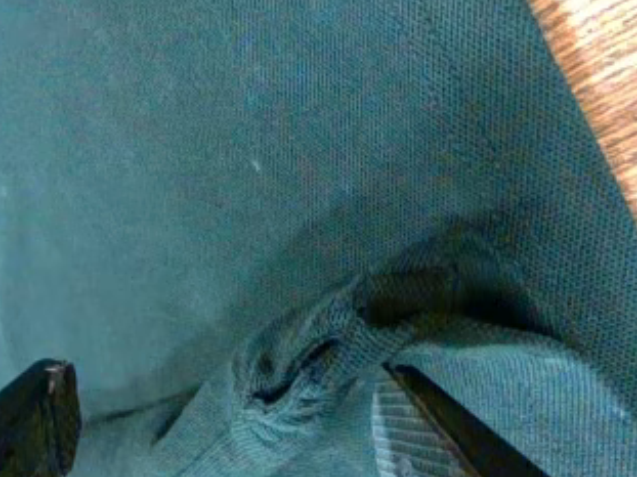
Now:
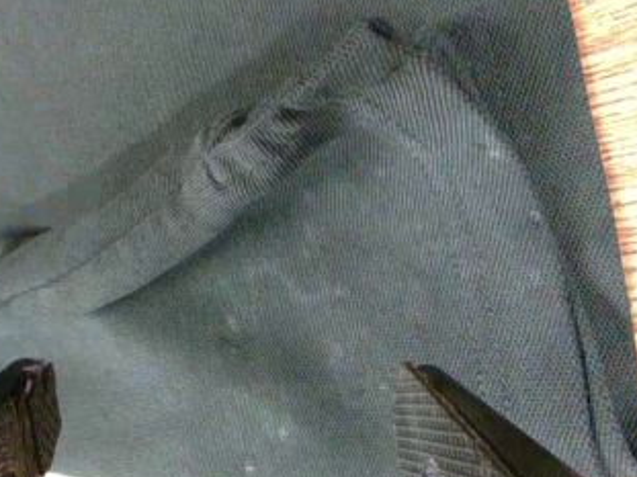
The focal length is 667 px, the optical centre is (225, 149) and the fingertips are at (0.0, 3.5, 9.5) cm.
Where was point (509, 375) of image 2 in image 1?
out of view
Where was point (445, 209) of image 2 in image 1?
[514, 402]
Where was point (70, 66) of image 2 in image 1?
[102, 245]
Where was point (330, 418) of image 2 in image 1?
out of view
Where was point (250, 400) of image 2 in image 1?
out of view
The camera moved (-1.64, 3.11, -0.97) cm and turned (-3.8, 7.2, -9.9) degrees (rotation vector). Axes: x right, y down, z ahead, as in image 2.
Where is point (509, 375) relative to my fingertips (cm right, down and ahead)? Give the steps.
Same point in image 1: out of view, so can't triangulate
Estimated depth ≈ 14.1 cm
Right of the camera = (x - centre x) · depth / focal length = (509 - 225) · 14.1 / 667 = 6.0 cm
Down from the camera = (y - centre y) · depth / focal length = (375 - 149) · 14.1 / 667 = 4.8 cm
From the fingertips = (right, down, depth) - fingertips = (6.0, 4.8, 14.1) - (0.0, 3.5, 9.5) = (6.0, 1.3, 4.6) cm
Would closing now pinch that exact spot? no
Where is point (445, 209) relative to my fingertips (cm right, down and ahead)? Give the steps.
Same point in image 1: (514, 402)
Lens distortion: small
Corrected for the turn = (514, 402) rotated by (3.8, -7.2, 9.9) degrees = (374, 379)
Parallax in y = 379 - 209 = 170 px
Pixels from centre = 379 - 149 = 230 px
Depth = (focal length · move down - pixels from centre · move ahead) / parallax = (667 · 3.11 - 230 · (-0.97)) / 170 = (2074.37 - (-223.1)) / 170 = 2297.47 / 170 = 13.5 cm
Right of the camera = (x - centre x) · depth / focal length = (445 - 225) · 13.5 / 667 = 4.5 cm
Down from the camera = (y - centre y) · depth / focal length = (209 - 149) · 13.5 / 667 = 1.2 cm
From the fingertips = (right, down, depth) - fingertips = (4.5, 1.2, 13.5) - (0.0, 3.5, 9.5) = (4.5, -2.3, 4.0) cm
Would closing now pinch that exact spot? no
